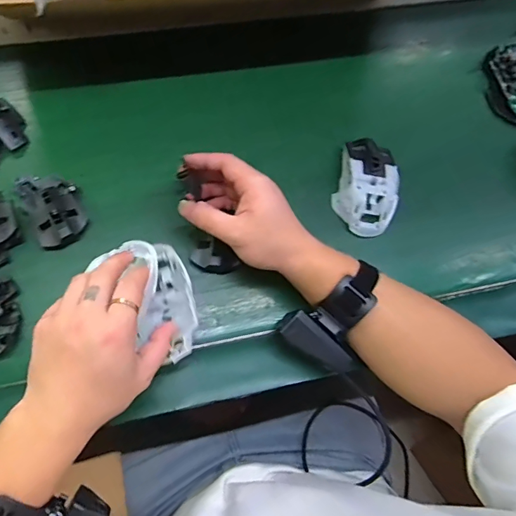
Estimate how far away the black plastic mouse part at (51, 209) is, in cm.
44.6
